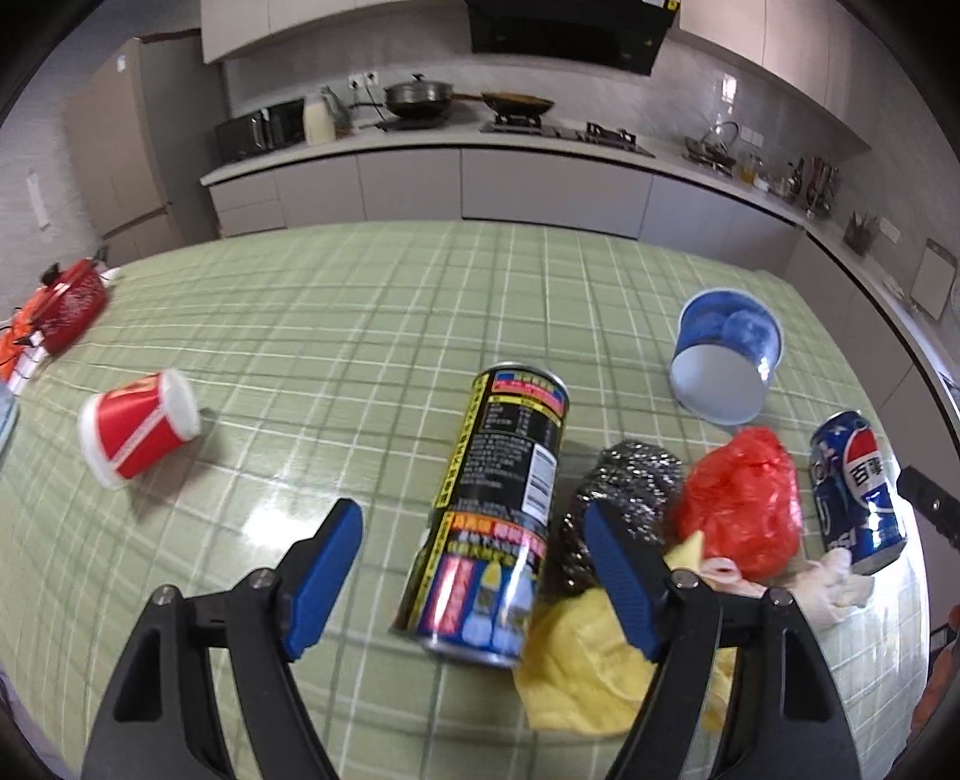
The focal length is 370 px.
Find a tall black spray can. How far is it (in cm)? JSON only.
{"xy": [492, 510], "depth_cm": 12.7}
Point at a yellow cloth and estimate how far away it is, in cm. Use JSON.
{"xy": [588, 661], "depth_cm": 10.6}
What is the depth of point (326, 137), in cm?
120.3
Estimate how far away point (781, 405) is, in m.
0.226
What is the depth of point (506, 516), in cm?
12.6
